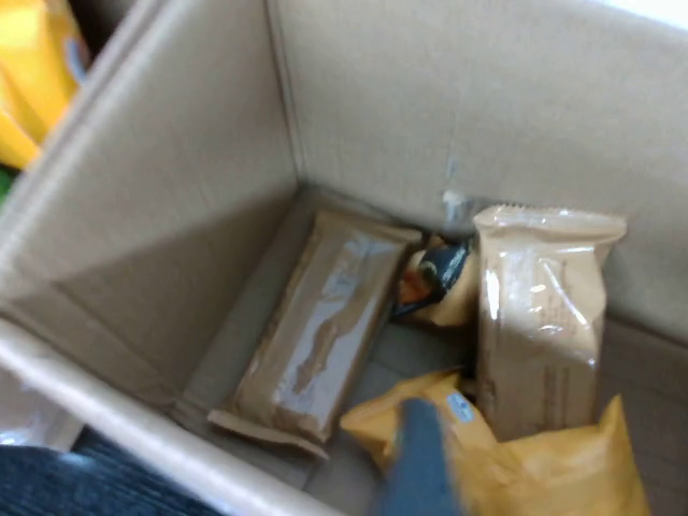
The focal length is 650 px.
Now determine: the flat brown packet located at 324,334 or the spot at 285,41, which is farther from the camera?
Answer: The flat brown packet located at 324,334
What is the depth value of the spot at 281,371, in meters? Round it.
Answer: 0.34 m
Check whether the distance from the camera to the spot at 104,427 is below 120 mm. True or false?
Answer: False
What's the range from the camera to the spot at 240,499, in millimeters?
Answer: 161 mm
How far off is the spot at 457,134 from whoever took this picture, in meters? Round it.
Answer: 0.29 m
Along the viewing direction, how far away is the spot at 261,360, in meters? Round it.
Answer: 0.35 m
